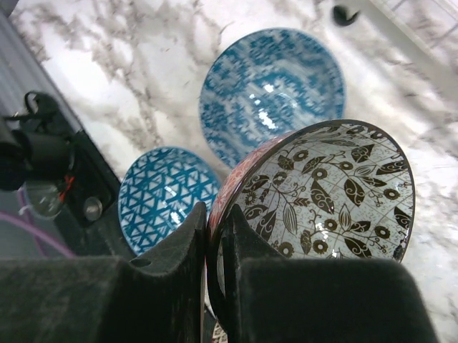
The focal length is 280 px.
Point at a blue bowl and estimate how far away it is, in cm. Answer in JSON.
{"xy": [274, 85], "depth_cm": 26.5}
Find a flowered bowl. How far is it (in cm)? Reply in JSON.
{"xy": [328, 192], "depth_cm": 17.4}
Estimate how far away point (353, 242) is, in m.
0.174
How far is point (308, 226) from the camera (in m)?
0.176
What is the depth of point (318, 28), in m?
0.263
